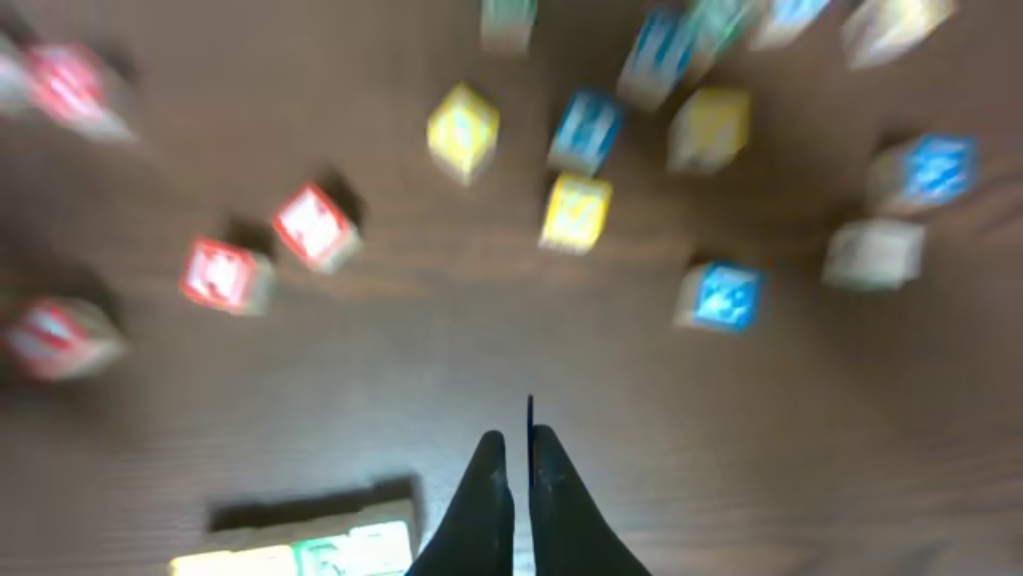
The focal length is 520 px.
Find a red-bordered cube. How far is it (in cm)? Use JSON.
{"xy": [314, 226], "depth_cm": 27.6}
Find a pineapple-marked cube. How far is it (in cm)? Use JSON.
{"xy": [708, 136], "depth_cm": 29.4}
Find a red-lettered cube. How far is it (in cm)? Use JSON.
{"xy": [229, 272], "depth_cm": 27.4}
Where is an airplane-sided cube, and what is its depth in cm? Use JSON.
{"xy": [581, 194], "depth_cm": 28.7}
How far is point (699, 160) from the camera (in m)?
0.31
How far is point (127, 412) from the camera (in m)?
0.30
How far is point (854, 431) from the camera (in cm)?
31.9
